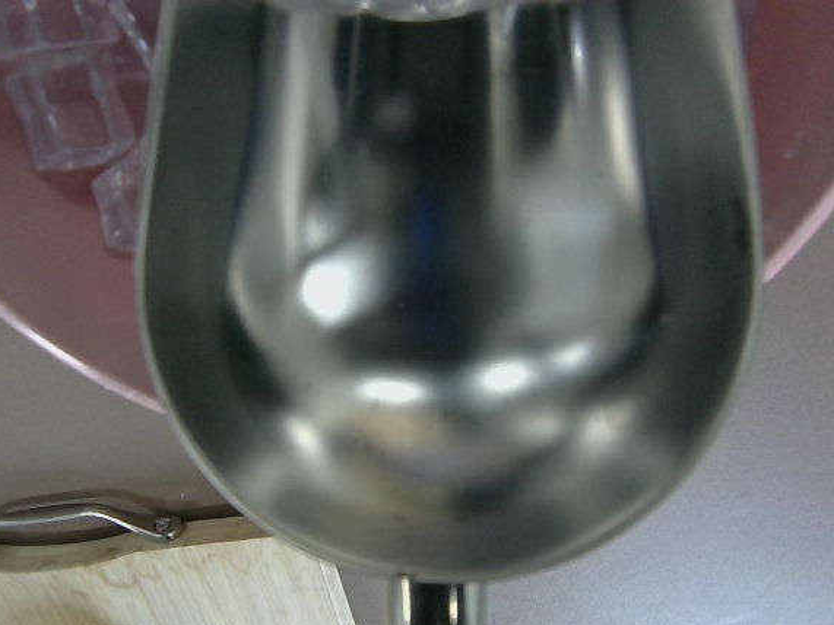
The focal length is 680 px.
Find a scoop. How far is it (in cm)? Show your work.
Pixel: (449, 251)
Edge pixels: (148, 350), (745, 350)
Size in pixels = 745 − 148 = 597 px
Physical size ≈ 10.6 cm
Depth = focal length × physical size ÷ size in pixels = 680 × 10.6 ÷ 597 = 12.1 cm
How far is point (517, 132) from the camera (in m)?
0.13
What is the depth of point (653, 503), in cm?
12.5
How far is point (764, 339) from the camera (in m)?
0.24
